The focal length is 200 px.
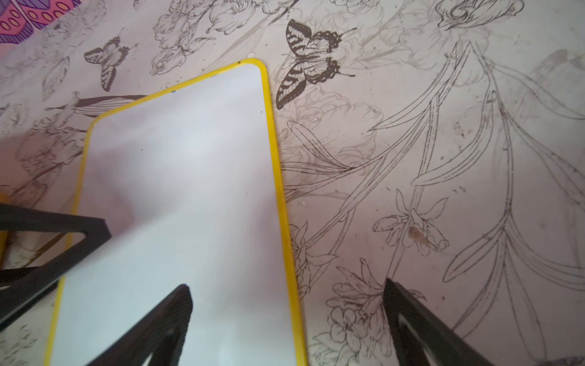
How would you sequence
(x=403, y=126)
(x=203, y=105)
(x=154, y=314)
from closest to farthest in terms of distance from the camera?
1. (x=154, y=314)
2. (x=403, y=126)
3. (x=203, y=105)

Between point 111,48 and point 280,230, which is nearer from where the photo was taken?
point 280,230

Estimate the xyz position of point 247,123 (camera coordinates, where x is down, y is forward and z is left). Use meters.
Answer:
(-0.046, 0.180, 0.035)

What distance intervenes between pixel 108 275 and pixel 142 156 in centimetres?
10.2

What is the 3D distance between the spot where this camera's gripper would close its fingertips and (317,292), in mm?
43

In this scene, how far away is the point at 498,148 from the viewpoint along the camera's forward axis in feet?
0.412

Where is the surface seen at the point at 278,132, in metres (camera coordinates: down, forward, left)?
(-0.036, 0.169, 0.007)

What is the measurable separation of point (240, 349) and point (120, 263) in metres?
0.124

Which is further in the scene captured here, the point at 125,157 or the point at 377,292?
the point at 125,157

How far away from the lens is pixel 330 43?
180 millimetres

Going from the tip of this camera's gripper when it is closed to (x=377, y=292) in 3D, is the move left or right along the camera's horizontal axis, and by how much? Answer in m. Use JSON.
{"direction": "right", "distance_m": 0.053}

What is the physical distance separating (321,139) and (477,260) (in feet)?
0.376

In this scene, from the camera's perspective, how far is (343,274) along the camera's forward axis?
0.424 feet

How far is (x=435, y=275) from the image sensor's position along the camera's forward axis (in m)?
0.117

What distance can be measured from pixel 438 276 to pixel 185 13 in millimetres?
344

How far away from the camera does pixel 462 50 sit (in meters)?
0.148

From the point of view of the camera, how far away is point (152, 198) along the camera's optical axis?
185 mm

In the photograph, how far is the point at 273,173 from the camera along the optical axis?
16.0 centimetres

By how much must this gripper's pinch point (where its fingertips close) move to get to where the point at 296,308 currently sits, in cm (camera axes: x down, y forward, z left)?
(2.6, 3.6, -0.5)

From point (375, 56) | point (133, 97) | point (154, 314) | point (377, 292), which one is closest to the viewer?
point (154, 314)

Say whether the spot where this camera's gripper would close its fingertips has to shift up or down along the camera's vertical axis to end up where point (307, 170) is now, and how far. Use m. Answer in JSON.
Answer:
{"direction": "up", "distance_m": 0.057}

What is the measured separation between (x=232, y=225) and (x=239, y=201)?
0.018m

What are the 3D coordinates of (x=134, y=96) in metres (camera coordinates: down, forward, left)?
(-0.087, 0.230, 0.171)

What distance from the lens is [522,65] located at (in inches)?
5.31

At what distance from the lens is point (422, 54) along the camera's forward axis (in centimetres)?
15.5

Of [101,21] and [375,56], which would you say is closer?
[375,56]

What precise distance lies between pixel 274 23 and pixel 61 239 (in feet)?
0.947
